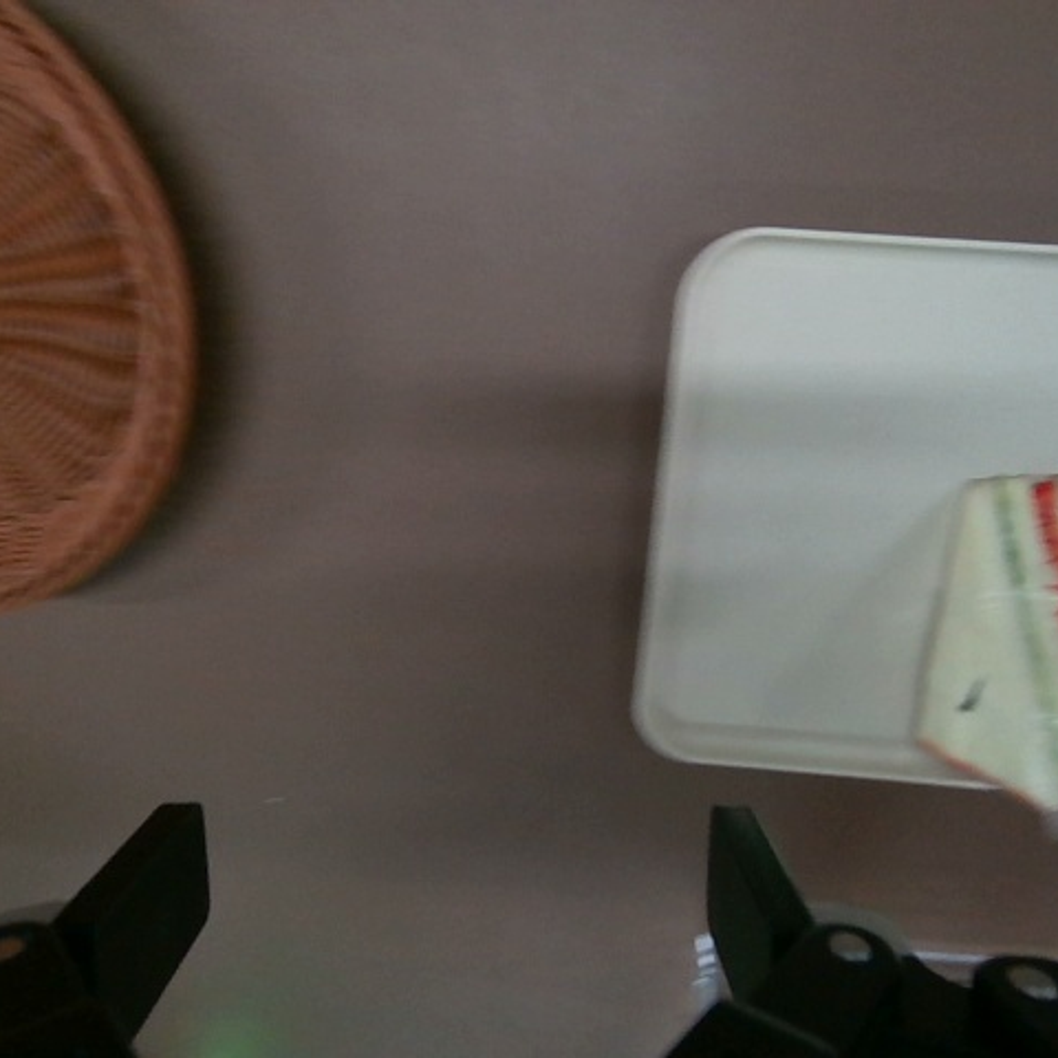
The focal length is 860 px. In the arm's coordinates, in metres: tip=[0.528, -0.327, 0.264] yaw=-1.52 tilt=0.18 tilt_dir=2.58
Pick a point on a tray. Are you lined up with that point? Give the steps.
Tray: at (810, 375)
Going straight down, the gripper lands at: (556, 478)
Offset right in the picture ≈ 0.116 m
Offset up in the picture ≈ 0.050 m
Picture right, in the arm's axes = (cos(yaw), sin(yaw)) = (cos(-1.52), sin(-1.52)) = (0.051, -0.999)
Picture up, in the arm's axes = (-sin(yaw), cos(yaw)) = (0.999, 0.051)
Move = offset right × picture right + offset up × picture up = 0.116 × (0.051, -0.999) + 0.050 × (0.999, 0.051) = (0.056, -0.113) m
New position = tip + move = (0.528, -0.327) + (0.056, -0.113) = (0.584, -0.440) m
Distance to move = √(0.056² + (-0.113)²) = 0.126 m
Lined up (within 0.02 m)? 0.126 ≥ 0.02, so no
